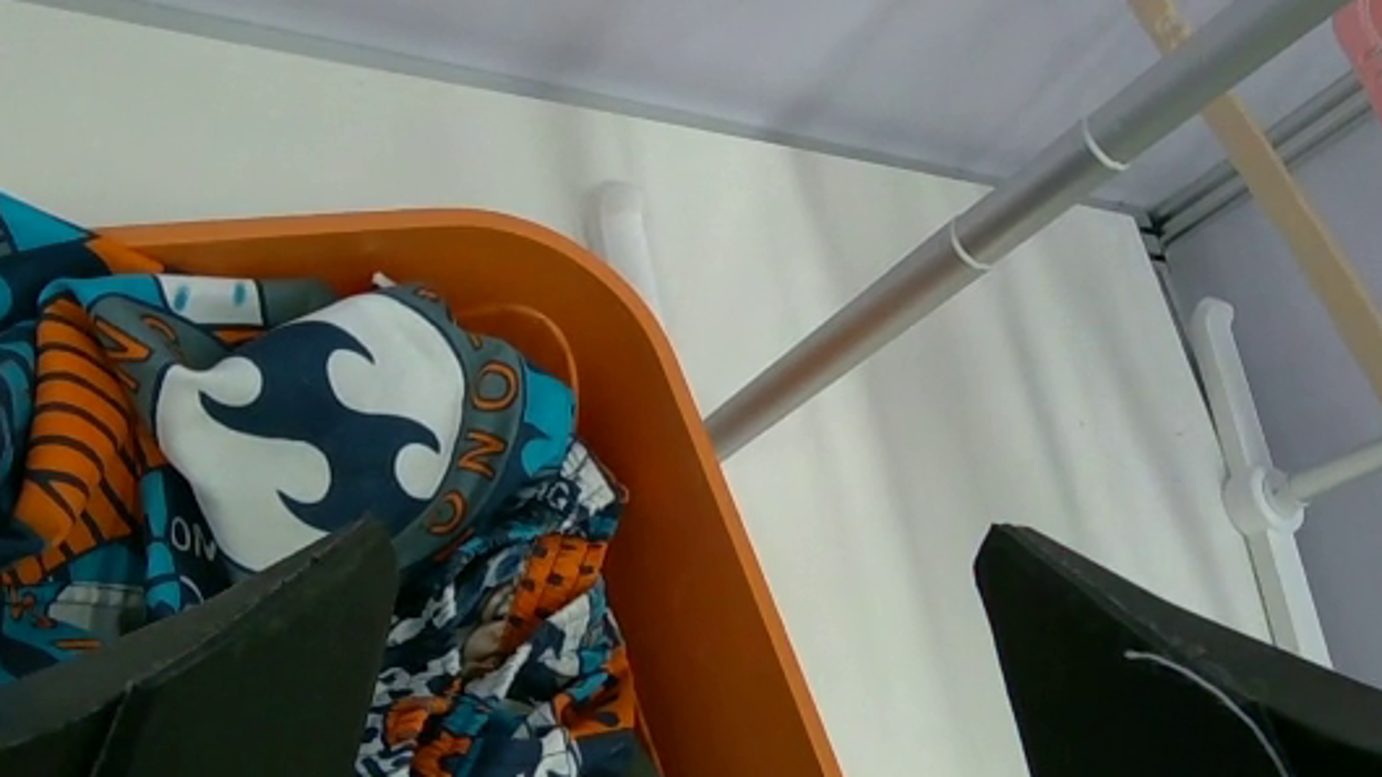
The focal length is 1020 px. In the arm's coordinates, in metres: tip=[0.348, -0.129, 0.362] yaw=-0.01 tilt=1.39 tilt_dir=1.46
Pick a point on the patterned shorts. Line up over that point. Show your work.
Patterned shorts: at (314, 397)
Where the gripper would land: (396, 764)
Offset right in the picture ≈ -0.045 m
Offset up in the picture ≈ 0.106 m
Picture right, in the arm's axes = (cos(yaw), sin(yaw)) = (cos(-0.01), sin(-0.01)) = (1.000, -0.010)
Picture up, in the arm's axes = (-sin(yaw), cos(yaw)) = (0.010, 1.000)
Move = offset right · picture right + offset up · picture up = -0.045 · (1.000, -0.010) + 0.106 · (0.010, 1.000) = (-0.044, 0.106) m
Target = tip + move = (0.348, -0.129) + (-0.044, 0.106) = (0.304, -0.023) m
Length of the move = √((-0.044)² + 0.106²) = 0.115 m
Lined up before moving (within 0.02 m)? 0.115 ≥ 0.02, so no
